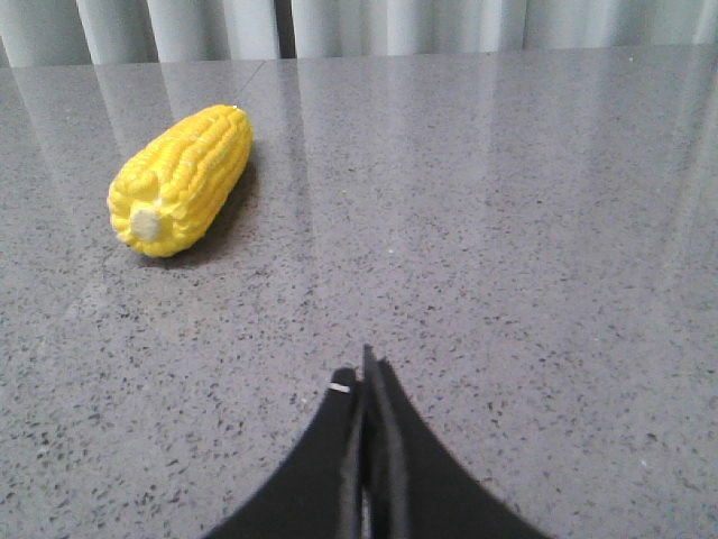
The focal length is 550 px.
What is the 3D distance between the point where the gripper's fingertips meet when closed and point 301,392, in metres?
0.090

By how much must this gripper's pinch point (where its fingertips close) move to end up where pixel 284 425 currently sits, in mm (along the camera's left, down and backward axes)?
(27, 25, -73)

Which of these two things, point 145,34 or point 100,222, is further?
point 145,34

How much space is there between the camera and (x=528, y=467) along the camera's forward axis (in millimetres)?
171

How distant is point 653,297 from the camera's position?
242mm

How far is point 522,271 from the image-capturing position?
10.37 inches

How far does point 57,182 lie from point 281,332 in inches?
9.49

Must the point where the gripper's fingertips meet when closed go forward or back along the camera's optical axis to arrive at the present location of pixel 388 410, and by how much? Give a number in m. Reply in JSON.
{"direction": "back", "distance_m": 0.025}

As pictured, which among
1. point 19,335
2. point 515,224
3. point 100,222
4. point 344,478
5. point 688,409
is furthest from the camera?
point 100,222

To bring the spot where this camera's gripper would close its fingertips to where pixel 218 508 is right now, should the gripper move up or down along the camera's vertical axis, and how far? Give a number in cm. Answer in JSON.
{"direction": "down", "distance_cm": 4.2}

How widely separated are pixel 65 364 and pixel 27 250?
0.110 metres

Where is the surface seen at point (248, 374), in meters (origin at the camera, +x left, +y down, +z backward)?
(0.041, 0.045, -0.211)

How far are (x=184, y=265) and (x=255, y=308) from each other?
2.21 inches

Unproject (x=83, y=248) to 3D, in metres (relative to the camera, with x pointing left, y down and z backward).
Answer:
(0.146, -0.004, -0.299)

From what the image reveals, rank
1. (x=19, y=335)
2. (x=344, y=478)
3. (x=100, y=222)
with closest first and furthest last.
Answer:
1. (x=344, y=478)
2. (x=19, y=335)
3. (x=100, y=222)

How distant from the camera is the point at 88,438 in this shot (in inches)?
7.38

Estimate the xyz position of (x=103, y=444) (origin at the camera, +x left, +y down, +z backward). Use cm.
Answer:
(8.4, 6.2, -18.5)

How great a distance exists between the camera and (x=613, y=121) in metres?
0.442

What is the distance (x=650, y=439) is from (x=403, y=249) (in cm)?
14.2

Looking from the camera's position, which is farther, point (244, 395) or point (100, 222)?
point (100, 222)

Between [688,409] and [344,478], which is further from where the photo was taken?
[688,409]

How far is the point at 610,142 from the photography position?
0.403 metres

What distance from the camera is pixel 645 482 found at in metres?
0.165

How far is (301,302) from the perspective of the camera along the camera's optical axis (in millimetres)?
249

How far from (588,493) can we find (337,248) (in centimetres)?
16.5

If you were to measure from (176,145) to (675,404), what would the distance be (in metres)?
0.247

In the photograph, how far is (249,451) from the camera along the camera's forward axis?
0.180 m
